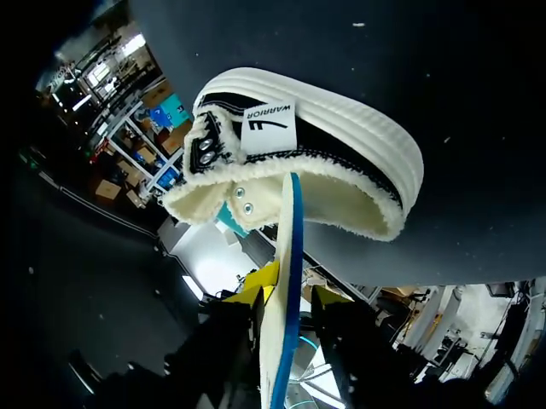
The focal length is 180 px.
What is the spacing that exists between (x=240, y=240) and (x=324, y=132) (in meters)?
3.488

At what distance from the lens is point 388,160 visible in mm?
78

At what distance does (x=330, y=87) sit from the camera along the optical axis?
3.72 inches

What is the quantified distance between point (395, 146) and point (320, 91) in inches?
2.48

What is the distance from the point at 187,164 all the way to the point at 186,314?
4062mm

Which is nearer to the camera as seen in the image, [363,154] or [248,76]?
[363,154]

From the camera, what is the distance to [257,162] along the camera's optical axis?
0.092m

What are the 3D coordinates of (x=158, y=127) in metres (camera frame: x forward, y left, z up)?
(2.036, 1.998, 1.428)

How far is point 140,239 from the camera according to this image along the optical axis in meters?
3.162

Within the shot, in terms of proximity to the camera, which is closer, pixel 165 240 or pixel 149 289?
pixel 149 289

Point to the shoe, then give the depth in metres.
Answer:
(316, 144), 0.090 metres

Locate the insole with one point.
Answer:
(287, 239)

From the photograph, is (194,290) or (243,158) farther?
(194,290)

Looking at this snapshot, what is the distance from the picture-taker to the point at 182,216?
14.7 centimetres

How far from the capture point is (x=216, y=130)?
118mm

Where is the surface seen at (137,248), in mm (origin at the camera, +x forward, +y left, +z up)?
(2942, 3259, -679)

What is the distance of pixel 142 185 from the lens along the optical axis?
2328 mm

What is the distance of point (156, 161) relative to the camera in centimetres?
230.5

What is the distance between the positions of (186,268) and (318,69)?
4.330m
